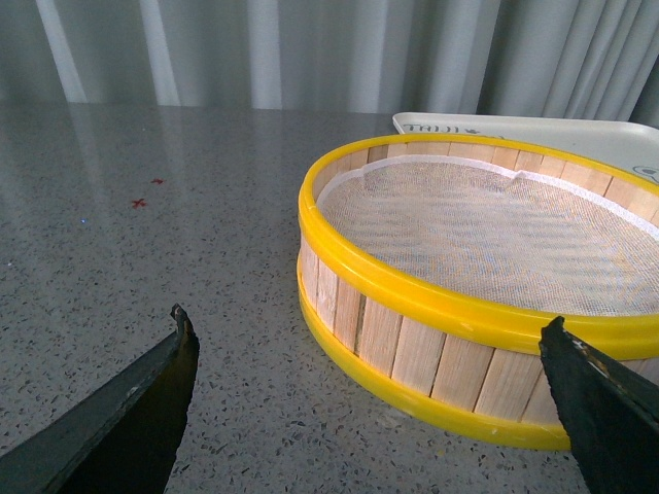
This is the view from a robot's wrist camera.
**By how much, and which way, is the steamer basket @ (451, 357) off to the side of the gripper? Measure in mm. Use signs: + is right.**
39

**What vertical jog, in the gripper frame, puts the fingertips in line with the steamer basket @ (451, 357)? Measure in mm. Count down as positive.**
46

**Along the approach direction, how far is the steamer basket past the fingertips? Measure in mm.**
40

